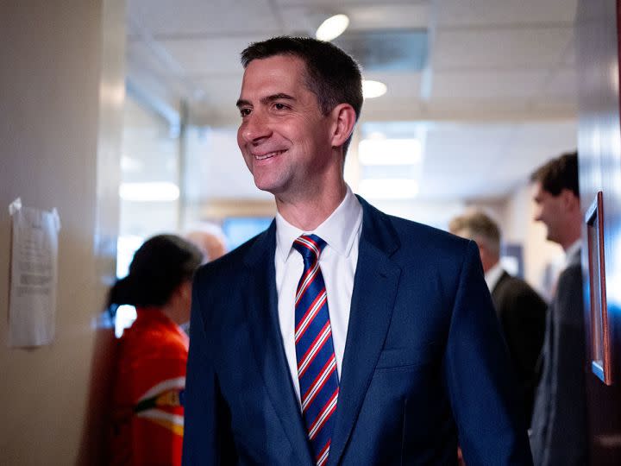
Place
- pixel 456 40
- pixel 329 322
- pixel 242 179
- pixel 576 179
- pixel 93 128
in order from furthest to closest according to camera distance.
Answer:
pixel 242 179 → pixel 456 40 → pixel 576 179 → pixel 93 128 → pixel 329 322

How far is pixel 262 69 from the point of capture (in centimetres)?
153

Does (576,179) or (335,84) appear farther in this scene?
(576,179)

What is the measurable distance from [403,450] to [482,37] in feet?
8.78

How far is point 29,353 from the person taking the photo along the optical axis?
1689 millimetres

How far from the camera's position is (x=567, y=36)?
3.50 metres

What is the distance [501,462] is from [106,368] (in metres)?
1.38

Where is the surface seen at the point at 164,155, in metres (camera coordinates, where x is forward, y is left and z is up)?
(4.97, 1.02, 0.54)

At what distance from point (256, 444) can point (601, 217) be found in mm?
869

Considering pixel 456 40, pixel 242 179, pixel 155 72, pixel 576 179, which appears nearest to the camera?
pixel 576 179

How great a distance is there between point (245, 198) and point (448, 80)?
24.6 ft

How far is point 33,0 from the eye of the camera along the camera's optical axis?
1.71 metres

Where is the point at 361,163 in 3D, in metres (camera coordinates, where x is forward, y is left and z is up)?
(7.85, -0.56, 0.76)

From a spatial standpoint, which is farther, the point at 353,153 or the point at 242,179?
the point at 242,179

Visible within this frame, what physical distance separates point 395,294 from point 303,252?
22 centimetres

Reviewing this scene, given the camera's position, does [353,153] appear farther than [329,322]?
Yes

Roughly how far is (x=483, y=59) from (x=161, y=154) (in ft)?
7.52

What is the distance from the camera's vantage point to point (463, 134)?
20.7 feet

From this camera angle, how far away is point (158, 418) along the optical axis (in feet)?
7.11

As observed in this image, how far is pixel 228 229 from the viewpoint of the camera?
865cm

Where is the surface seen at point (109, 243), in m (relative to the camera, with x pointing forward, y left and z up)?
(2.27, 0.64, -0.03)

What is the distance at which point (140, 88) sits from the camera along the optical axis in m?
4.38

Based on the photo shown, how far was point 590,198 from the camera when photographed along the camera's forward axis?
1.77m
